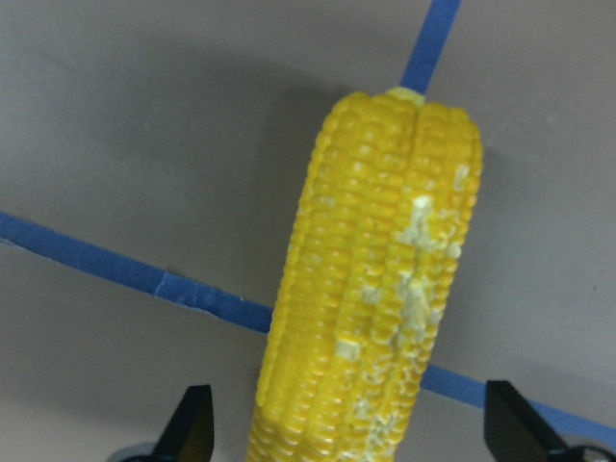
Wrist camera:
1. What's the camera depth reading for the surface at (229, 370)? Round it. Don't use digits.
eighteen centimetres
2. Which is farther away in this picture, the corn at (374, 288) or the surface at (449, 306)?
the surface at (449, 306)
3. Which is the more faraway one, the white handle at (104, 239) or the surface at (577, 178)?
not in this picture
